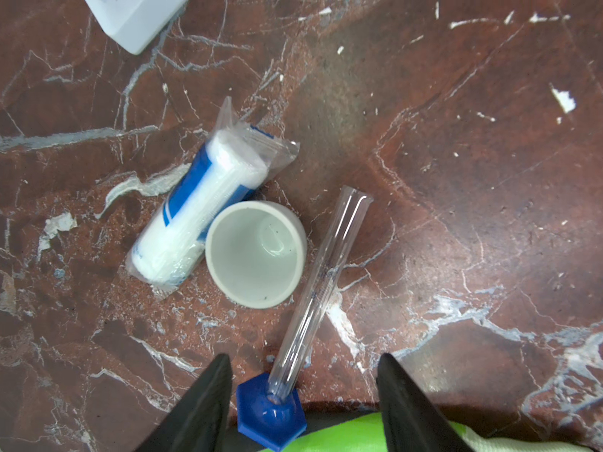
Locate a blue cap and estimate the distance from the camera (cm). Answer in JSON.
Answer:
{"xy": [270, 414], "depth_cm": 13.7}

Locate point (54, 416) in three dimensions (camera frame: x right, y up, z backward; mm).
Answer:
(-226, -162, -235)

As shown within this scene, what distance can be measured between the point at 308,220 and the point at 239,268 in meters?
0.04

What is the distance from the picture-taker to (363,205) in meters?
0.13

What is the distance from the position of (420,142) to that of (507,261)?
69 millimetres

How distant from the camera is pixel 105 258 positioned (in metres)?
0.18

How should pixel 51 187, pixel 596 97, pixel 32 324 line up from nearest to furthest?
1. pixel 596 97
2. pixel 51 187
3. pixel 32 324

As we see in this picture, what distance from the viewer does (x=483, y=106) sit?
0.366 feet

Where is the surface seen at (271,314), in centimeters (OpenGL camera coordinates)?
(-1.8, -5.2, -15.9)

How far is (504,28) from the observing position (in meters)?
0.10

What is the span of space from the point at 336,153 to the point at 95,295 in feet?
0.66

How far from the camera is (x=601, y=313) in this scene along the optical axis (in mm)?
118

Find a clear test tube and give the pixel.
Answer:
[319, 281]

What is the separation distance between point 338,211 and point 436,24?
88mm

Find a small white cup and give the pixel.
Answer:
[256,254]

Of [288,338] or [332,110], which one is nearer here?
[332,110]

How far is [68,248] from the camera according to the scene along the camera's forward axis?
0.613 ft

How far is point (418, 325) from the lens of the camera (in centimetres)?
13.9

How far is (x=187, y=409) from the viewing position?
68 millimetres
